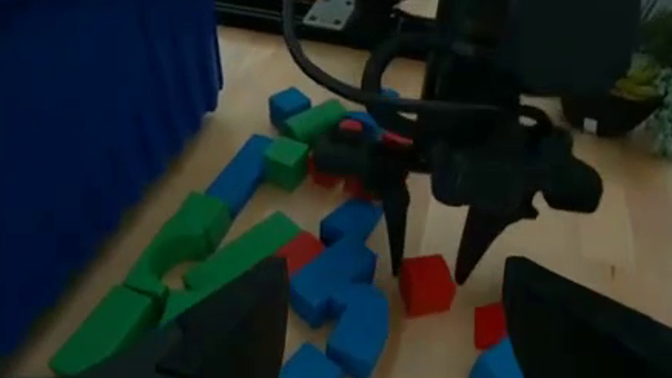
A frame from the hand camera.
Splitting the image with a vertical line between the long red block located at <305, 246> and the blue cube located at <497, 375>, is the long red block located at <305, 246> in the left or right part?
left

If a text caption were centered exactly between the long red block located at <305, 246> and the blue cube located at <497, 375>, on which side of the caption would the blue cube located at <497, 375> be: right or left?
right

